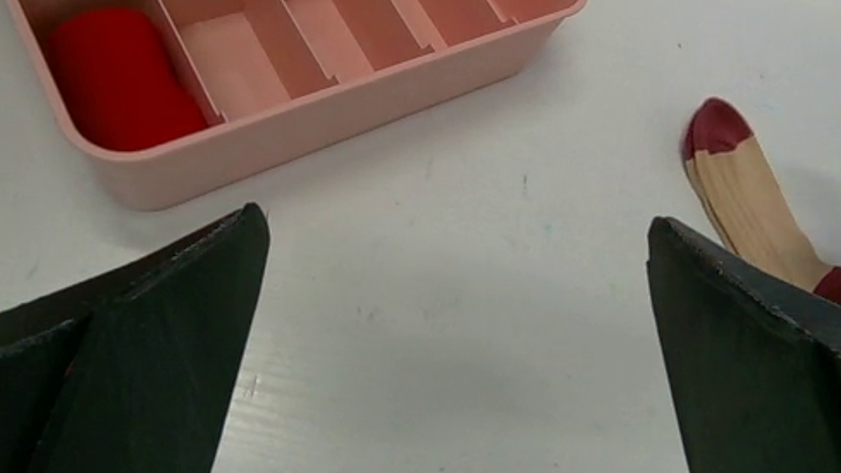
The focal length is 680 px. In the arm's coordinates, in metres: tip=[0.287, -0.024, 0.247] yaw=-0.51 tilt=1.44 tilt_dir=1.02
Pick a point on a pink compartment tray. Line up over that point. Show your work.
Pink compartment tray: pixel (372, 2)
Spot straight below the gripper: (311, 411)
Error right in the picture ≈ -0.004 m
Error up in the picture ≈ 0.228 m
Picture right, in the arm's axes = (cos(yaw), sin(yaw)) = (cos(-0.51), sin(-0.51)) = (0.873, -0.488)
Picture up, in the arm's axes = (-sin(yaw), cos(yaw)) = (0.488, 0.873)
Move = error right * picture right + error up * picture up = -0.004 * (0.873, -0.488) + 0.228 * (0.488, 0.873) = (0.108, 0.201) m
Goal = tip + move = (0.287, -0.024) + (0.108, 0.201) = (0.395, 0.177) m
Length of the move = sqrt(0.108^2 + 0.201^2) = 0.228 m
Lined up to begin with (within 0.02 m)? 0.228 >= 0.02, so no
